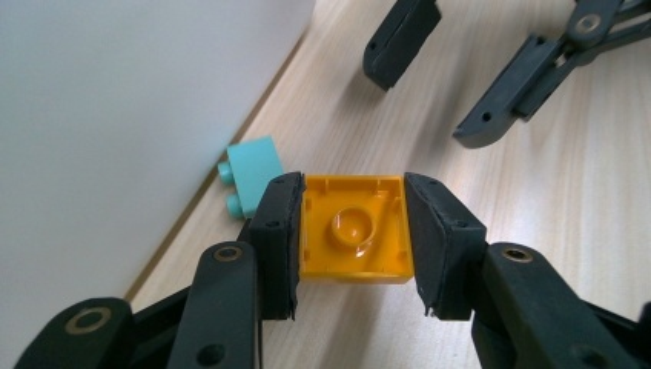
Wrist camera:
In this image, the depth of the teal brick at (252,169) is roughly 5.2 in.
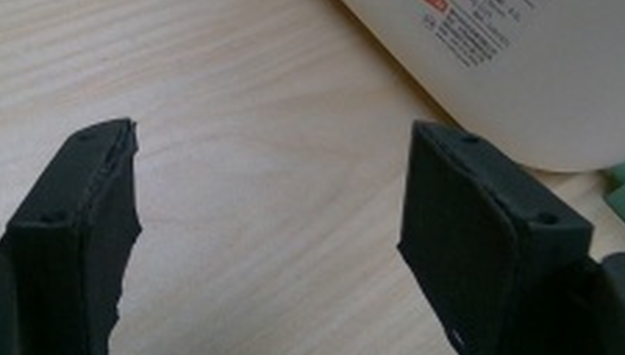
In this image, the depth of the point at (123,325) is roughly 5.1 in.
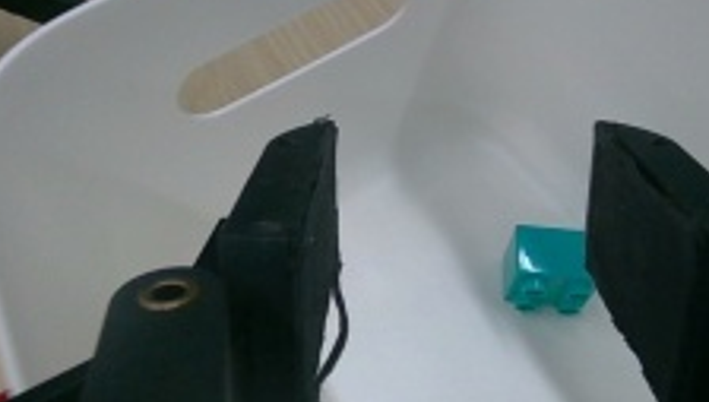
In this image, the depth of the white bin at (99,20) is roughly 6.8 in.
